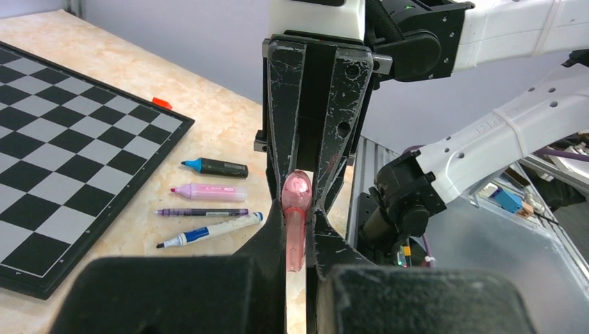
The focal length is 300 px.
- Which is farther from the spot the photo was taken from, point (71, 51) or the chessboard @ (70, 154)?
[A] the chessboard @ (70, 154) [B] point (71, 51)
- [B] point (71, 51)
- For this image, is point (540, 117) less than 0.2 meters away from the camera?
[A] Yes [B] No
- [B] No
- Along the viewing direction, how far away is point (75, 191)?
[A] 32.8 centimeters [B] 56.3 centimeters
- [A] 32.8 centimeters
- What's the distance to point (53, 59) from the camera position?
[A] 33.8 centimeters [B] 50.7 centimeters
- [B] 50.7 centimeters
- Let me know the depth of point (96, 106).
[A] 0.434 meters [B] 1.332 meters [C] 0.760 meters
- [A] 0.434 meters
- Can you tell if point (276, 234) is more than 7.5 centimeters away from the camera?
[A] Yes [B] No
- [A] Yes
